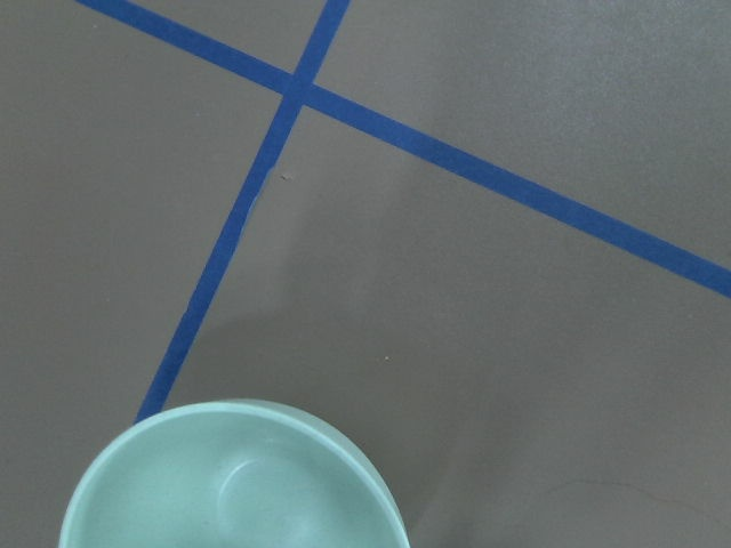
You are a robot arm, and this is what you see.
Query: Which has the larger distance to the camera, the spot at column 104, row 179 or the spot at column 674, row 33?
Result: the spot at column 104, row 179
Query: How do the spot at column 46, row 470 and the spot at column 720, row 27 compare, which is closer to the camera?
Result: the spot at column 720, row 27
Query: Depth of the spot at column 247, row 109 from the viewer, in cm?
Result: 24 cm
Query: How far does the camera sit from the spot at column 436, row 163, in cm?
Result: 23 cm
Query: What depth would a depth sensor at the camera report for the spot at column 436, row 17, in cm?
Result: 22 cm
